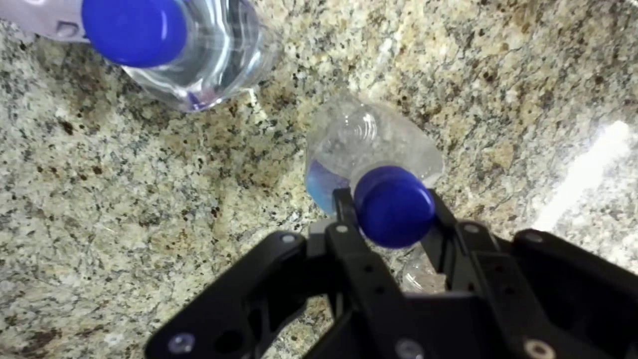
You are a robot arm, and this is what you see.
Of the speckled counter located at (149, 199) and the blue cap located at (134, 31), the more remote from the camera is the speckled counter.
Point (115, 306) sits 36.2 cm from the camera.
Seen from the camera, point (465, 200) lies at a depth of 33.3 cm.
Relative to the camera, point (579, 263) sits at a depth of 10.6 cm.
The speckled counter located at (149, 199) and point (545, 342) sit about 32.6 cm from each other.
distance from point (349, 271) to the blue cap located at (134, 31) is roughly 10.4 cm
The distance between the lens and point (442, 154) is 32.0 cm.
